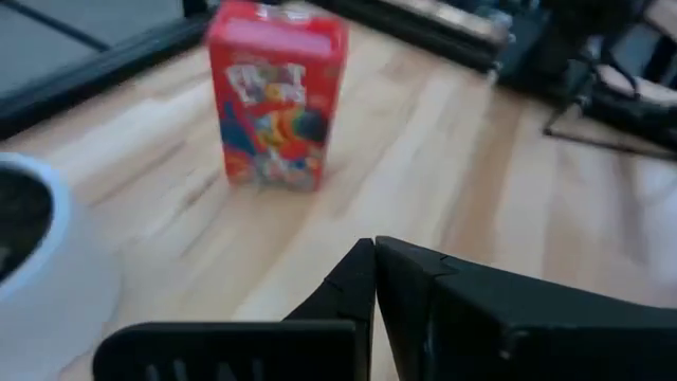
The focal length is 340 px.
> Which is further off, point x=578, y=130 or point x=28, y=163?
point x=578, y=130
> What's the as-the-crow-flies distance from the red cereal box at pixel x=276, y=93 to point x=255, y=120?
27 millimetres
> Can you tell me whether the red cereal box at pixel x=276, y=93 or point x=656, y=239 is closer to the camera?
the red cereal box at pixel x=276, y=93
